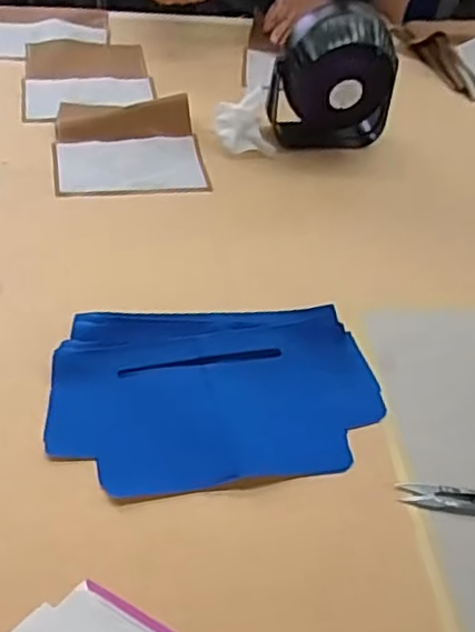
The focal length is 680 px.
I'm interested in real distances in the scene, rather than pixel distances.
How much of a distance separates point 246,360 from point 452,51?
0.73 metres

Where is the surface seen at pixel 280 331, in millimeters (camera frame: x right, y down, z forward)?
(41, 18, 665)

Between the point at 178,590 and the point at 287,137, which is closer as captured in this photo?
the point at 178,590

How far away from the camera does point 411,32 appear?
1231 millimetres

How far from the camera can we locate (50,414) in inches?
22.68

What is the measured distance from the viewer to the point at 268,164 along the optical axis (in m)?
0.95

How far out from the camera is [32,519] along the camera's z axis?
0.50 meters

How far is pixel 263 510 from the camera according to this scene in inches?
20.84

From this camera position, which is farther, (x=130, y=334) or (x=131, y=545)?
(x=130, y=334)

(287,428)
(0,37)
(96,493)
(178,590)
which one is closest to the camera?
(178,590)

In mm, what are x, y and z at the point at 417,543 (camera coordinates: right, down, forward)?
(140, 178, 518)

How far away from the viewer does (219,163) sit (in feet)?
3.01

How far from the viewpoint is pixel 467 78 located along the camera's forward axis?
3.705 ft

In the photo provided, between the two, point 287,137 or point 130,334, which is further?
point 287,137

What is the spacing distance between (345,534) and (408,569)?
0.05 meters

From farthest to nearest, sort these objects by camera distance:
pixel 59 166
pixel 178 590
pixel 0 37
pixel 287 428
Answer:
pixel 0 37
pixel 59 166
pixel 287 428
pixel 178 590

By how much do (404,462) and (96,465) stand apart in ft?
0.87

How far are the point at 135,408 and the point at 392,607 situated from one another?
0.879 ft

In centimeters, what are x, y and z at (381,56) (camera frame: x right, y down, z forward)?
(17.0, -30.9, 91.0)

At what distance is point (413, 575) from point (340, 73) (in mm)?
625

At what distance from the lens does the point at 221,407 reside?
1.985 ft

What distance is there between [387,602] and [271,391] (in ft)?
0.71

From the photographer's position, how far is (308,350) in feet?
2.15
